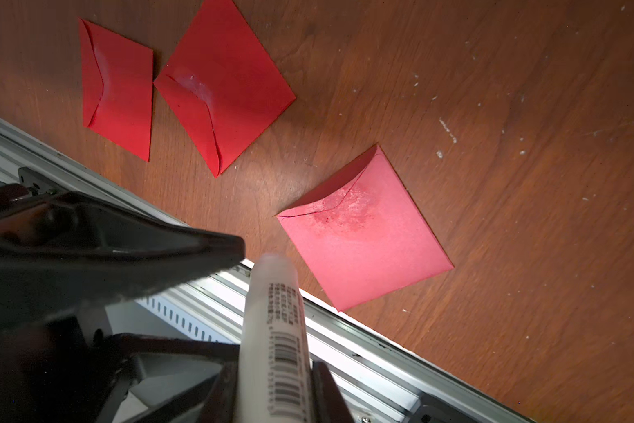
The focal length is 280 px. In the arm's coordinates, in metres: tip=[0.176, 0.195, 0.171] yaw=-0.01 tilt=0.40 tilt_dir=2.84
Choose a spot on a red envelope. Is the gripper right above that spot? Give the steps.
Red envelope: pixel (355, 226)
Spot straight below the gripper: (351, 222)
Gap right in the picture: about 0.003 m
Gap up in the picture: about -0.002 m
Picture right, in the arm's axes = (cos(yaw), sin(yaw)) = (cos(-0.01), sin(-0.01)) = (1.000, -0.010)
Picture up, in the arm's axes = (-sin(yaw), cos(yaw)) = (0.010, 1.000)
Move = gap right * picture right + gap up * picture up = 0.003 * (1.000, -0.010) + (-0.002) * (0.010, 1.000) = (0.003, -0.002) m
Goal = tip + move = (0.176, 0.195) + (0.003, -0.002) = (0.179, 0.193) m
Distance to move = sqrt(0.003^2 + (-0.002)^2) = 0.004 m
Lined up (within 0.02 m)? 0.004 < 0.02, so yes
